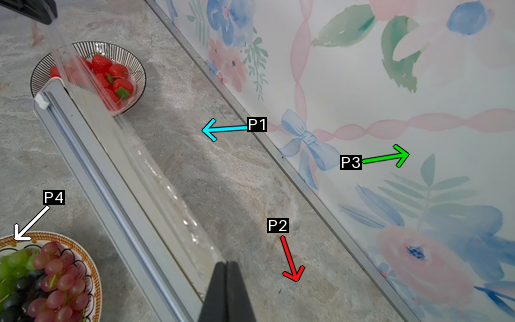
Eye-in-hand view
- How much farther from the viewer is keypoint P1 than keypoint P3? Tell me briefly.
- The gap is 11.7 cm.
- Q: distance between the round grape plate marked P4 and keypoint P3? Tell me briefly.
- Around 56.4 cm.
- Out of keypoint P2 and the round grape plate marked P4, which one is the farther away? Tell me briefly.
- Keypoint P2, I'd say.
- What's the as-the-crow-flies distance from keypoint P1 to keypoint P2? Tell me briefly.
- Best guess: 32.9 cm.
